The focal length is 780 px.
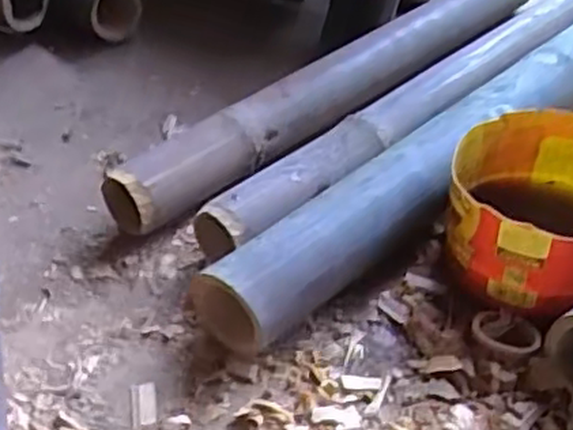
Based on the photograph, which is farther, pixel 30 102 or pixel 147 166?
pixel 30 102

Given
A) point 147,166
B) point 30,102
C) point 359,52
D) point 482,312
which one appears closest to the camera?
point 482,312

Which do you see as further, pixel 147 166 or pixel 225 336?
pixel 147 166

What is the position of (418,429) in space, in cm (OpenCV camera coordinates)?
(8.7, 14.2, 52.2)

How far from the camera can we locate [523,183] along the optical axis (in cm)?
65.6

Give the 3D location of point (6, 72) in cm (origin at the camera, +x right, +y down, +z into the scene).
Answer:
(-33.3, -16.9, 91.6)

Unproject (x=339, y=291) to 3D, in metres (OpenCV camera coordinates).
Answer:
(0.041, 0.060, 0.612)

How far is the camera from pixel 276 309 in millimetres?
540

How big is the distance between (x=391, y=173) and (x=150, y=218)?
0.205 m

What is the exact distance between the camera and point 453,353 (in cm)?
56.6

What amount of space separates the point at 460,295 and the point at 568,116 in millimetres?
164

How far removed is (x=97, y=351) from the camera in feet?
1.934

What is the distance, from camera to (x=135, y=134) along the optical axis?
804 mm

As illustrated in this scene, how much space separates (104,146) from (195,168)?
6.18 inches

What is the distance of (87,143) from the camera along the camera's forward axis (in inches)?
30.94

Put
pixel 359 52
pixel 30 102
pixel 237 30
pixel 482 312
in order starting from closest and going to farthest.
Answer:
1. pixel 482 312
2. pixel 359 52
3. pixel 30 102
4. pixel 237 30

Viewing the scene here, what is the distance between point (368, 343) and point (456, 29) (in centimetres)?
36.9

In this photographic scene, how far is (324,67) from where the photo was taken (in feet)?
2.455

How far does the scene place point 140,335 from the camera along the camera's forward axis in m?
0.604

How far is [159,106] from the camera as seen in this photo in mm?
816

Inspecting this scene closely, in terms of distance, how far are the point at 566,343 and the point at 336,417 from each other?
0.163 meters

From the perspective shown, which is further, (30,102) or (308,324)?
(30,102)
